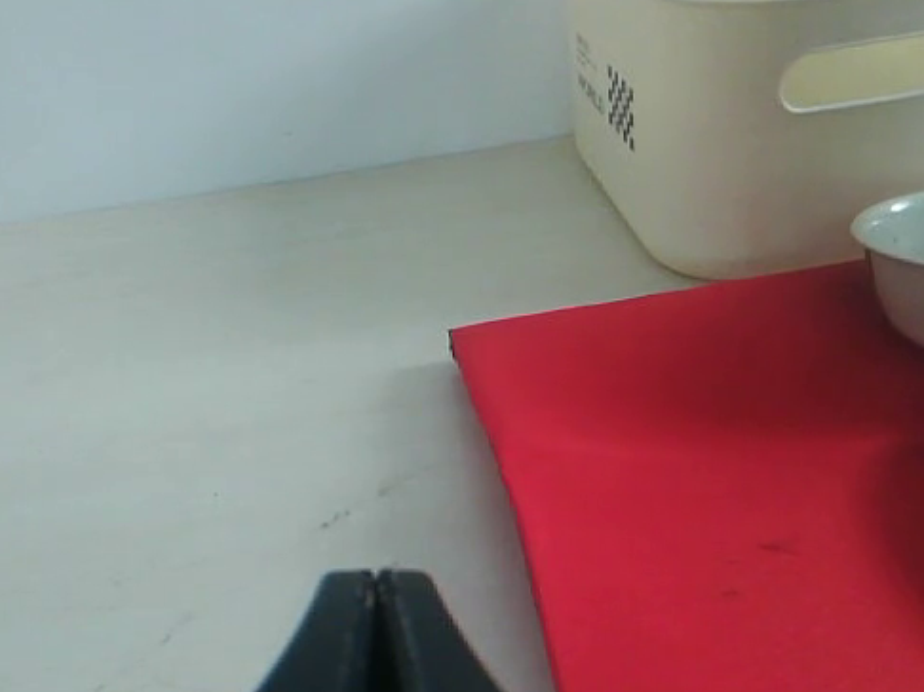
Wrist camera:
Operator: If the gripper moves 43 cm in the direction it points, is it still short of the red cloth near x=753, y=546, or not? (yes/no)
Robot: no
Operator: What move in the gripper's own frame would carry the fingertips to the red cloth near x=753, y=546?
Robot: right by 0.129 m, down by 0.092 m and forward by 0.183 m
